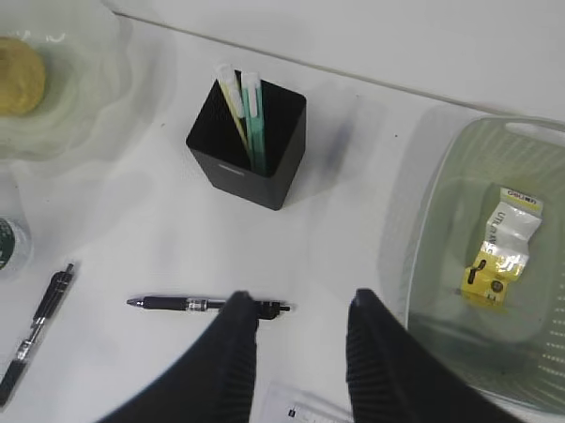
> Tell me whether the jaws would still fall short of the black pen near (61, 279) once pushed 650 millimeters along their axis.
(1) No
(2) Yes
(1) No
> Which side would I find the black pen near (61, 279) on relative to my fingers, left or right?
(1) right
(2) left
(2) left
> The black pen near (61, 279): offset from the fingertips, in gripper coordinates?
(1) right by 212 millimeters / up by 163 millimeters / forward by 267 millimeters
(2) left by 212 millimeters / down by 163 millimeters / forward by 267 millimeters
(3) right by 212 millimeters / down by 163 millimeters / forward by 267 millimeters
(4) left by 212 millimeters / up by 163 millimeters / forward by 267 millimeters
(2) left by 212 millimeters / down by 163 millimeters / forward by 267 millimeters
